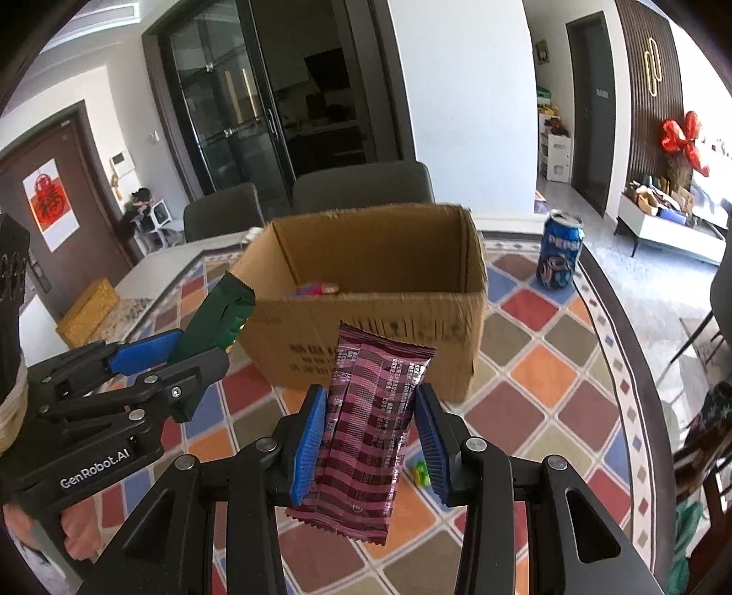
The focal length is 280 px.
Prompt: Figure out whether the surface at (x=158, y=357) or the surface at (x=585, y=353) is nearer the camera.
Response: Looks like the surface at (x=158, y=357).

Prompt: need distance the surface at (x=358, y=290) to the surface at (x=341, y=486)
I need it in m.
Response: It's about 0.292 m.

Prompt: Depth check: is the surface at (x=534, y=326) in front of the surface at (x=341, y=486) from the camera's point of view? Write 1 for yes and 0 for no.
Response: 0

Prompt: Is the surface at (x=577, y=273) set back farther from the camera than the surface at (x=542, y=143)? Write 1 for yes and 0 for no.
Response: 0

Prompt: distance camera the surface at (x=358, y=290)
I need it in m.
Response: Close to 0.374 m.

Prompt: Any idea how far the surface at (x=542, y=143) is from the surface at (x=577, y=273)? I need it in m.
Response: roughly 3.325 m

